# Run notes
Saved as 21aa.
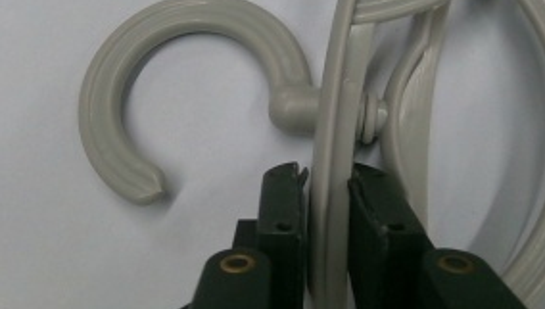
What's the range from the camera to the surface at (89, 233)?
4.5 inches or so.

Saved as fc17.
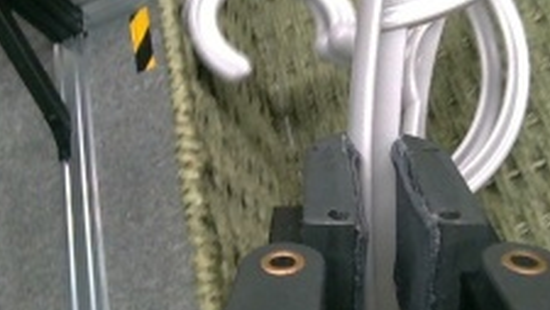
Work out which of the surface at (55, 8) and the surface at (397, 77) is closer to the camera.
The surface at (397, 77).

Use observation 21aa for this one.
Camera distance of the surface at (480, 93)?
It's 4.4 inches away.

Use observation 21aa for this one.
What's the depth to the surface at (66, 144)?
4.7 inches, roughly.

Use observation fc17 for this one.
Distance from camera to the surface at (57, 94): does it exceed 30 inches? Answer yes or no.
Yes.

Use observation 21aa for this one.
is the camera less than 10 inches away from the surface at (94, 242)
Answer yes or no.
Yes.

